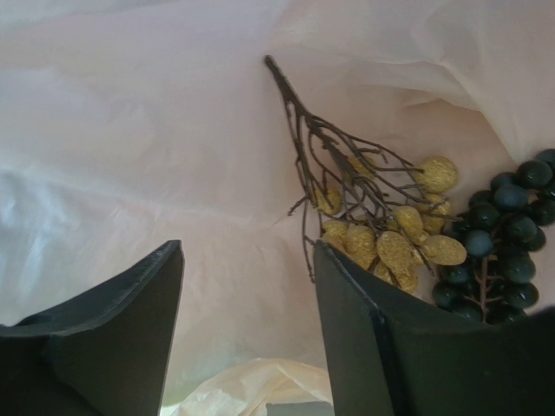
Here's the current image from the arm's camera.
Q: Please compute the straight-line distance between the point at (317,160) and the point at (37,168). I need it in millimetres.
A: Around 223 millimetres.
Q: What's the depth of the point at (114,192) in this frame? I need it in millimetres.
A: About 288 millimetres.
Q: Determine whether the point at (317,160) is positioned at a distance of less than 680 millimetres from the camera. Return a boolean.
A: True
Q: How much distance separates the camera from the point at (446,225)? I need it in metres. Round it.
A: About 0.28 metres.
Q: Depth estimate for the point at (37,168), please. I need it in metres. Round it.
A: Looks like 0.29 metres.
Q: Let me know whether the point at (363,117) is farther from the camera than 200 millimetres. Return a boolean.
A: True
